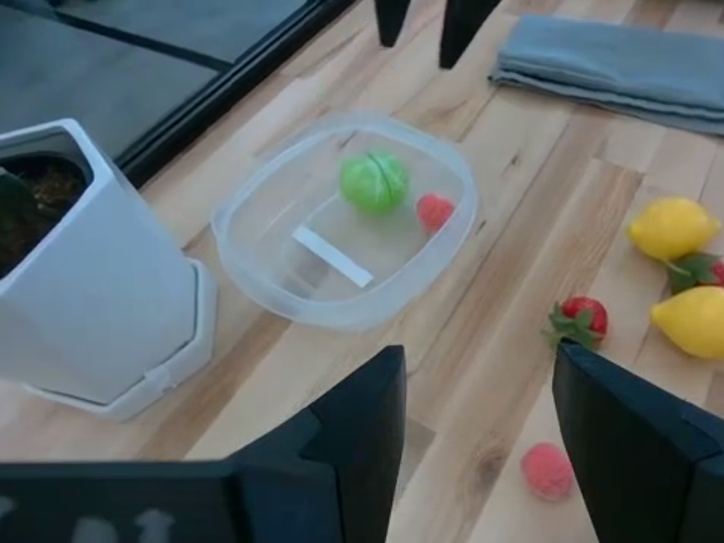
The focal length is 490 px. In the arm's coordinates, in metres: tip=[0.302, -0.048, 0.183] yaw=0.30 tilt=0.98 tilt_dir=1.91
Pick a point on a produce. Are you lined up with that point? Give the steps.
Produce: pixel (586, 318)
Going straight down, the gripper lands at: (470, 526)
Gap right in the picture ≈ 0.074 m
Gap up in the picture ≈ 0.107 m
Picture right, in the arm's axes = (cos(yaw), sin(yaw)) = (cos(0.30), sin(0.30)) = (0.955, 0.296)
Picture up, in the arm's axes = (-sin(yaw), cos(yaw)) = (-0.296, 0.955)
Move = gap right * picture right + gap up * picture up = 0.074 * (0.955, 0.296) + 0.107 * (-0.296, 0.955) = (0.039, 0.124) m
Target = tip + move = (0.302, -0.048) + (0.039, 0.124) = (0.341, 0.076) m
Distance to move = sqrt(0.039^2 + 0.124^2) = 0.130 m
Lined up (within 0.02 m)? 0.130 >= 0.02, so no
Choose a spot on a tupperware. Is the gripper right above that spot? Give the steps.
Tupperware: pixel (353, 277)
Going straight down, the gripper lands at: (470, 526)
Gap right in the picture ≈ -0.078 m
Gap up in the picture ≈ 0.167 m
Picture right, in the arm's axes = (cos(yaw), sin(yaw)) = (cos(0.30), sin(0.30)) = (0.955, 0.296)
Picture up, in the arm's axes = (-sin(yaw), cos(yaw)) = (-0.296, 0.955)
Move = gap right * picture right + gap up * picture up = -0.078 * (0.955, 0.296) + 0.167 * (-0.296, 0.955) = (-0.124, 0.136) m
Target = tip + move = (0.302, -0.048) + (-0.124, 0.136) = (0.178, 0.088) m
Distance to move = sqrt((-0.124)^2 + 0.136^2) = 0.184 m
Lined up (within 0.02 m)? 0.184 >= 0.02, so no
